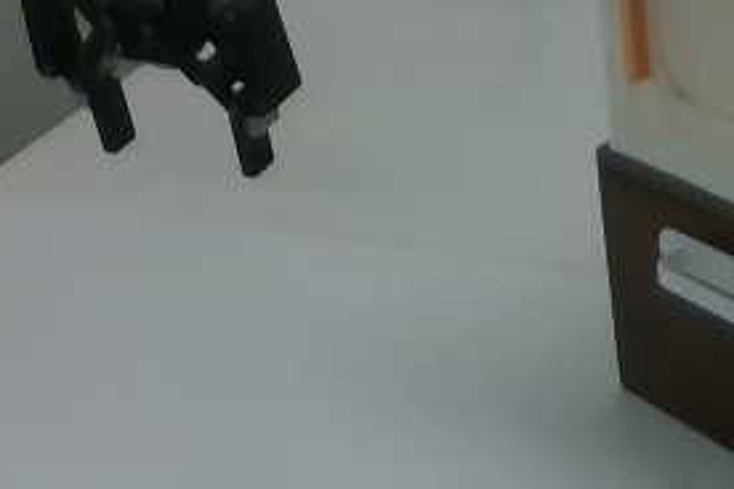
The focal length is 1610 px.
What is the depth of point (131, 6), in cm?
81.0
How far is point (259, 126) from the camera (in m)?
0.831
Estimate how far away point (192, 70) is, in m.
0.810
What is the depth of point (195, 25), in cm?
80.0
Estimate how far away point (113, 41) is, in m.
0.826
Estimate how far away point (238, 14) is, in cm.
78.0
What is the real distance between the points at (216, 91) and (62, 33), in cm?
10.2
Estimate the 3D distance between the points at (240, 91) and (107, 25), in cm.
7.4
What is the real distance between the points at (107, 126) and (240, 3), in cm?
13.6
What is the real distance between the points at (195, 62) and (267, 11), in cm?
4.5
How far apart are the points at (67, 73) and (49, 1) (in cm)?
4.3
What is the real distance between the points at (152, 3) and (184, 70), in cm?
3.6
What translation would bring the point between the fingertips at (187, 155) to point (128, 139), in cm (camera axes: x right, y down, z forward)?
-3.6, -1.1, 2.1
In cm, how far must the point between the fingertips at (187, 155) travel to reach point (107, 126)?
4.7
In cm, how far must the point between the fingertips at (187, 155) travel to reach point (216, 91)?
6.7
